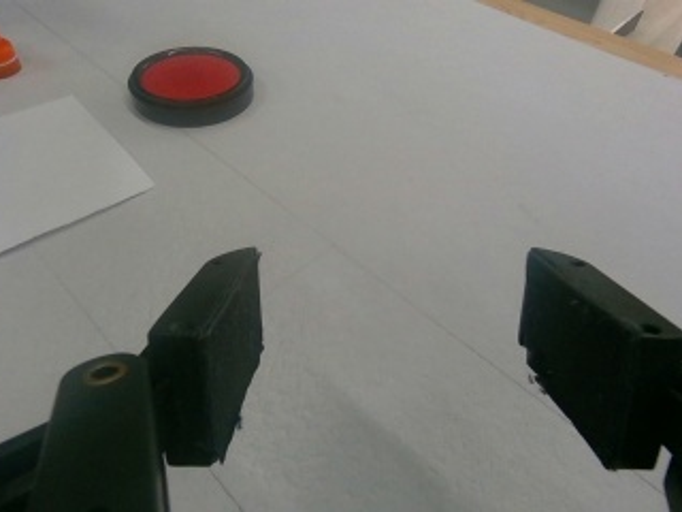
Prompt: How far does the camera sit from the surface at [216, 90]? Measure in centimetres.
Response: The camera is 25.6 centimetres from the surface at [216, 90].

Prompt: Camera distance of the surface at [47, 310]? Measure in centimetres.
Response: I'd estimate 17.2 centimetres.

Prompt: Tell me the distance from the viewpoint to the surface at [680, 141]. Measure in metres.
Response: Somewhere near 0.268 metres.

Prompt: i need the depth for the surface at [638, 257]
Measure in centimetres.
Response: It's 20.5 centimetres away.

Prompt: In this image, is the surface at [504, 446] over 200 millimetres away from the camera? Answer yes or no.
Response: no

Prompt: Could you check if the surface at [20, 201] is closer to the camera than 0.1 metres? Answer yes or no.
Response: no

